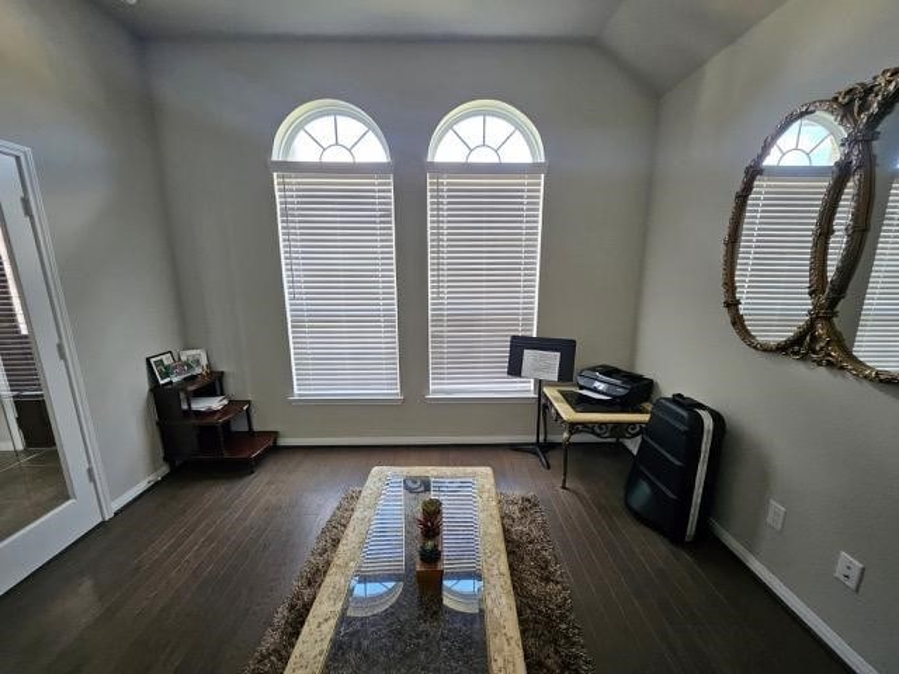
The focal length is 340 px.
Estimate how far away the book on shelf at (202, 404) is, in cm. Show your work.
Opposite edges: (181, 405), (228, 402)
Physical span ~ 36.1 cm
Apparent span = sqrt((228 - 181)**2 + (405 - 402)**2) = 47 px
Distance from the camera = focal length * physical span / apparent span = 340 * 36.1 / 47 = 261.1 cm
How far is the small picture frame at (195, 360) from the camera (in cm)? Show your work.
Opposite edges: (180, 359), (208, 359)
Physical span ~ 22.3 cm
Apparent span = 208 - 180 = 28 px
Distance from the camera = focal length * physical span / apparent span = 340 * 22.3 / 28 = 270.8 cm
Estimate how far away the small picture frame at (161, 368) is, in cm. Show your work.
Opposite edges: (159, 353), (159, 385)
Physical span ~ 23.6 cm
Apparent span = 385 - 353 = 32 px
Distance from the camera = focal length * physical span / apparent span = 340 * 23.6 / 32 = 250.8 cm
